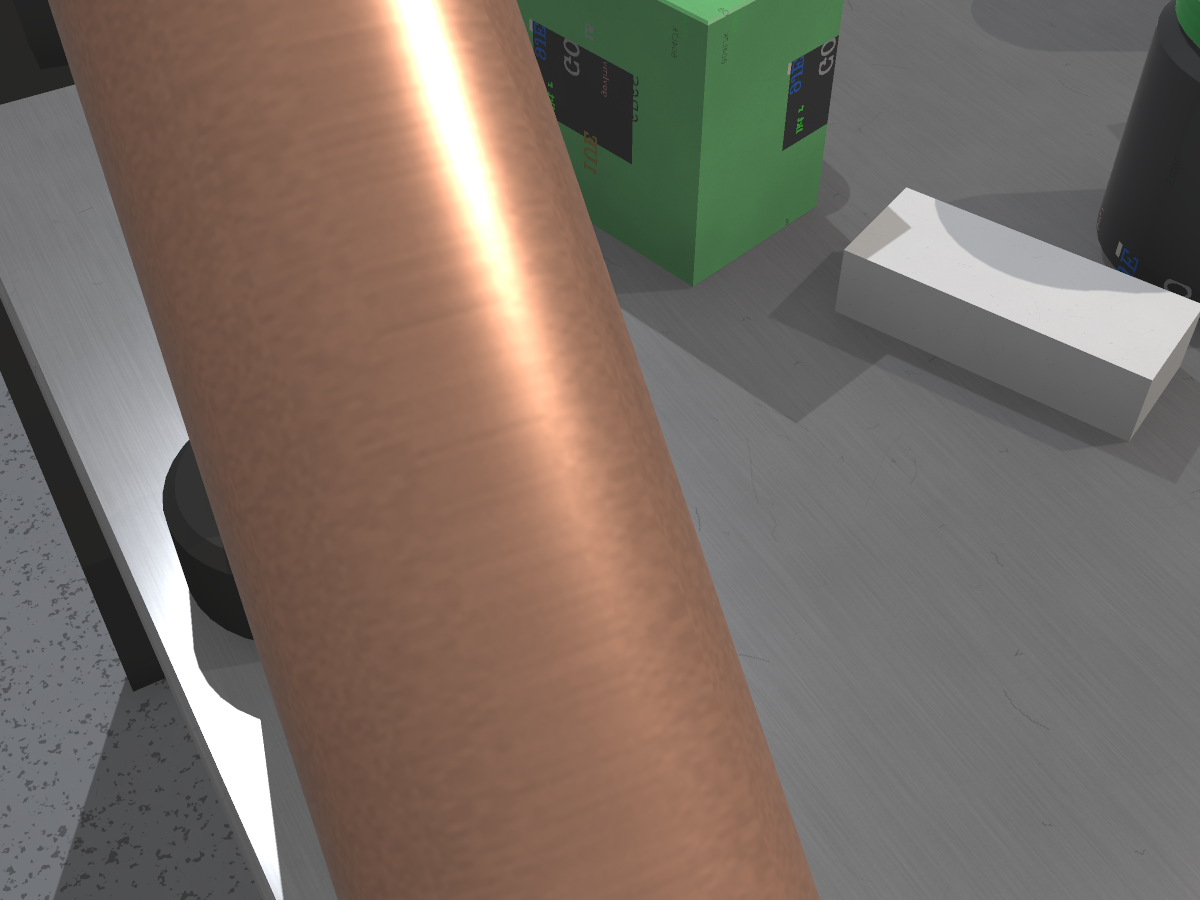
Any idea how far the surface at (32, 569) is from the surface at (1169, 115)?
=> about 120.8 cm
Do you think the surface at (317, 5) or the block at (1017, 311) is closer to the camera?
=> the surface at (317, 5)
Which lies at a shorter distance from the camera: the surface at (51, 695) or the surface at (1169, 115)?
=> the surface at (1169, 115)
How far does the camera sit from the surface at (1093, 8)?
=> about 60.9 cm
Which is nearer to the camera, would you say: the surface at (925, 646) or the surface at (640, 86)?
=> the surface at (925, 646)
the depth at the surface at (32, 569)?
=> about 137.8 cm
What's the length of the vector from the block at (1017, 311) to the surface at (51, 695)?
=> about 107.8 cm
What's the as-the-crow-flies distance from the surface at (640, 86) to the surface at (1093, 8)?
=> about 26.7 cm
